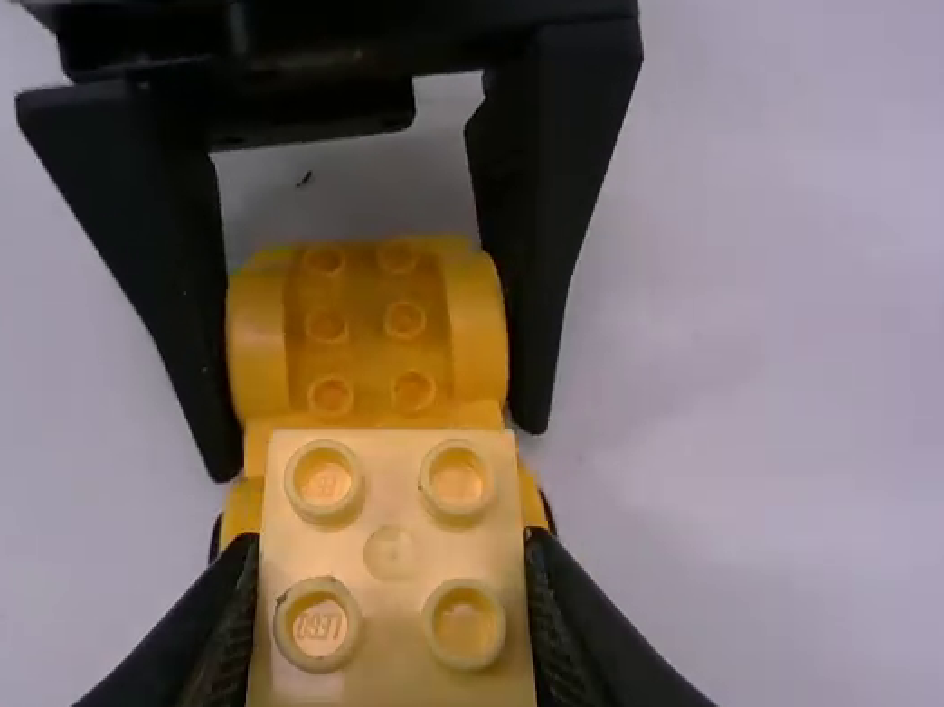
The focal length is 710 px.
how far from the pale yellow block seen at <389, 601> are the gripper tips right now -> It measures 0.6 in.
